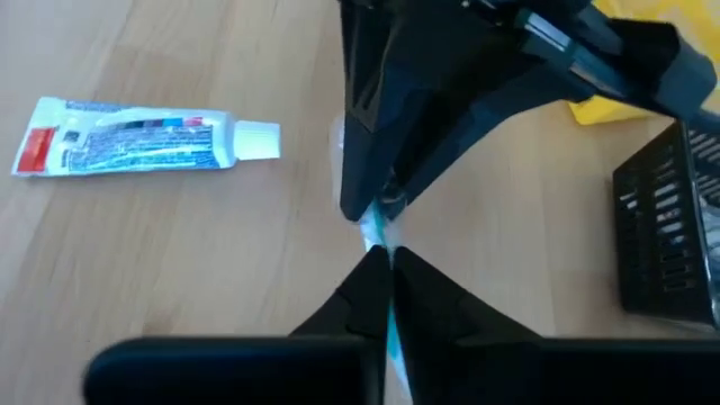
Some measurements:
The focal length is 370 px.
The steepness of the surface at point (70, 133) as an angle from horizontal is 11 degrees.
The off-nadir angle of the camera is 25 degrees.
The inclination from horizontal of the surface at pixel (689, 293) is 81 degrees.
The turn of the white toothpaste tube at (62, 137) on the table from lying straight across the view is 1 degree.
